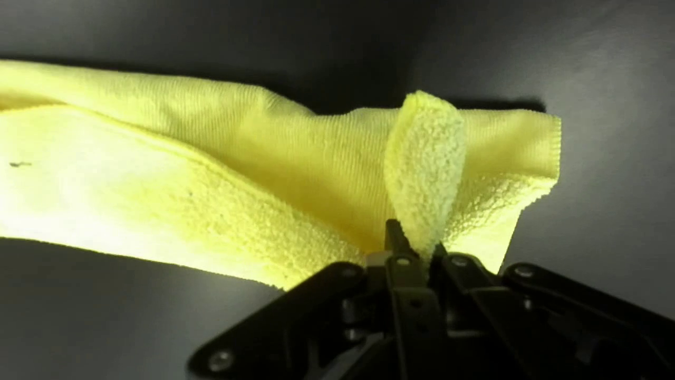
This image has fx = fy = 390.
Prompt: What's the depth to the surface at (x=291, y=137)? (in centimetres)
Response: 19.3 cm or so.

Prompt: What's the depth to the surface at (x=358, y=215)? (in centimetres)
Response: 19.1 cm or so.

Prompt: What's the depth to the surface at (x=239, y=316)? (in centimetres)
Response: 31.4 cm or so.

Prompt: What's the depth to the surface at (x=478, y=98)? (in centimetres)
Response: 20.3 cm or so.

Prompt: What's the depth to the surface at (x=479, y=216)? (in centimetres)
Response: 17.0 cm or so.

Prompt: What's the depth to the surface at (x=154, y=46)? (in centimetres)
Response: 20.6 cm or so.

